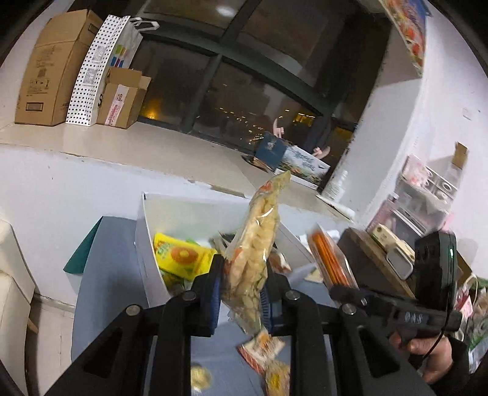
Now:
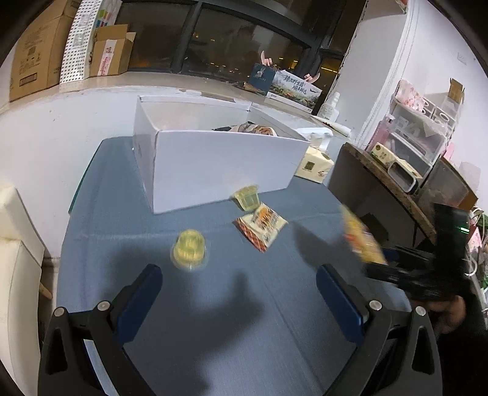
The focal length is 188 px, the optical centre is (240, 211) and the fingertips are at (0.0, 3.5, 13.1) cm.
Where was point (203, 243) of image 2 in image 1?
[209, 375]
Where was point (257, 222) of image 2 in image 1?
[257, 350]
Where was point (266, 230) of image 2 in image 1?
[266, 357]
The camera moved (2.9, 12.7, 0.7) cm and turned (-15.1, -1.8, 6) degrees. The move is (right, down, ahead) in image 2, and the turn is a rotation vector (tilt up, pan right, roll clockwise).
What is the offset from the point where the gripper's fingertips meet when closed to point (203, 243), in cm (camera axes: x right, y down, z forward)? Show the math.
Match in image 1: (209, 375)
Lens distortion: too large to triangulate
Estimated depth ~ 21.8 cm
Right of the camera ~ -4.4 cm
Down from the camera ~ 3.9 cm
Offset = (right, down, depth) - fingertips = (-4.4, 3.9, 21.8) - (0.0, 3.5, 13.1) = (-4.4, 0.4, 8.7) cm
Would the fingertips close on that exact spot? no
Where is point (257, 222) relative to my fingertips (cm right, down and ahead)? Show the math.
Match in image 1: (257, 350)
Lens distortion: too large to triangulate
Estimated depth ~ 26.8 cm
Right of the camera = (x - centre x) * depth / focal length = (257 - 240) * 26.8 / 188 = 2.4 cm
Down from the camera = (y - centre y) * depth / focal length = (222 - 211) * 26.8 / 188 = 1.6 cm
Offset = (right, down, depth) - fingertips = (2.4, 1.6, 26.8) - (0.0, 3.5, 13.1) = (2.4, -1.9, 13.7) cm
Would the fingertips close on that exact spot? no
